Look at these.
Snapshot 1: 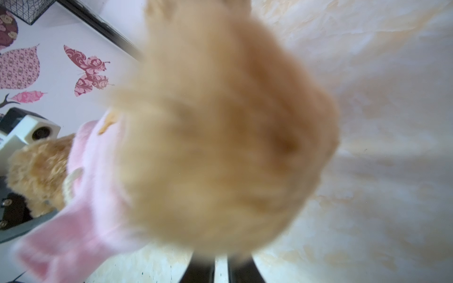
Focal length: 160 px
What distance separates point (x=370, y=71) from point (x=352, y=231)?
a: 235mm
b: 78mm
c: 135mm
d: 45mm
c: 135mm

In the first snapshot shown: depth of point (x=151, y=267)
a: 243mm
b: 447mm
a: 243mm

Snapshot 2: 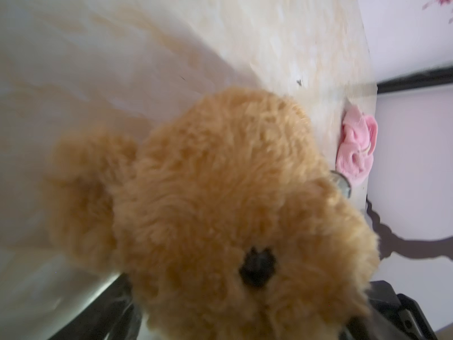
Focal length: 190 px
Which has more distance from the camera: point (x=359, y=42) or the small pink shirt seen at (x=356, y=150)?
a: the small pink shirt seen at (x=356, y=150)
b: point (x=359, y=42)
b: point (x=359, y=42)

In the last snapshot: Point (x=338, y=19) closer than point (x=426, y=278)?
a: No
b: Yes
b: Yes

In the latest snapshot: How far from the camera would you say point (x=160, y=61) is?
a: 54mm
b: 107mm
b: 107mm

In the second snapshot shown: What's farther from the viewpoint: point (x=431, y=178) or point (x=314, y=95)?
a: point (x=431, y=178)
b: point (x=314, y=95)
a: point (x=431, y=178)

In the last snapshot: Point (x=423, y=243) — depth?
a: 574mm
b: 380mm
a: 574mm

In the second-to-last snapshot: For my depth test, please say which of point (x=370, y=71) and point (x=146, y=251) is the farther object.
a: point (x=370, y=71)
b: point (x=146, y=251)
b: point (x=146, y=251)

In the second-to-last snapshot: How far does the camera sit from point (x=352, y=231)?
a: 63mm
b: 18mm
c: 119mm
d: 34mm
c: 119mm

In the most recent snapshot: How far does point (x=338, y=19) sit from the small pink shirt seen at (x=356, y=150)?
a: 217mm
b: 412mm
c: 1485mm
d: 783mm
a: 217mm

